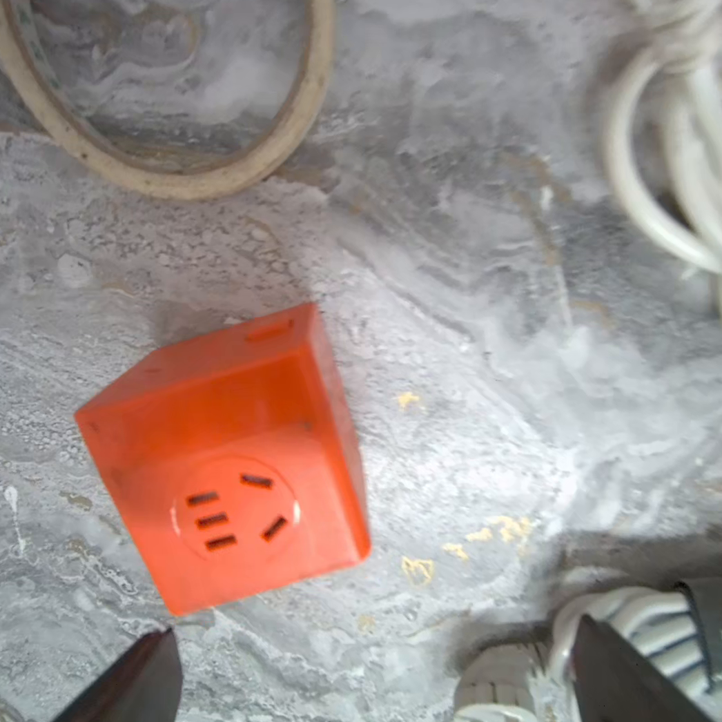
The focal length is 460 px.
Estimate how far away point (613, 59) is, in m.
0.146
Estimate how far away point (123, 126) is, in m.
0.141
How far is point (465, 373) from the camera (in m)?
0.174
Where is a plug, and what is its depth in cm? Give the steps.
Pixel: (495, 702)
Edge pixels: (453, 708), (536, 717)
Apparent size = √((536 - 453)² + (717 - 708)²) = 83 px
True size ≈ 3.3 cm
Distance = focal length · true size / apparent size = 460 · 3.3 / 83 = 18.3 cm
